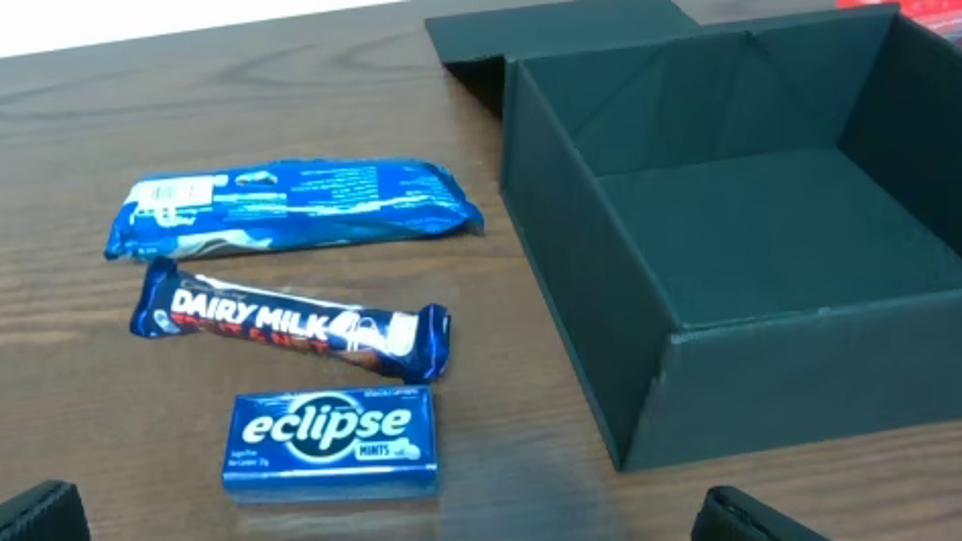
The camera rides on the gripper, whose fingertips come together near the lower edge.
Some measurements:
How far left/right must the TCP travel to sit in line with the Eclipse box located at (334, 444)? 17 millimeters to the left
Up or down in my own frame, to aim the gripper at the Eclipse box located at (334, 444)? down
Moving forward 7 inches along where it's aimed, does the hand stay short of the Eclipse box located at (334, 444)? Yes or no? no
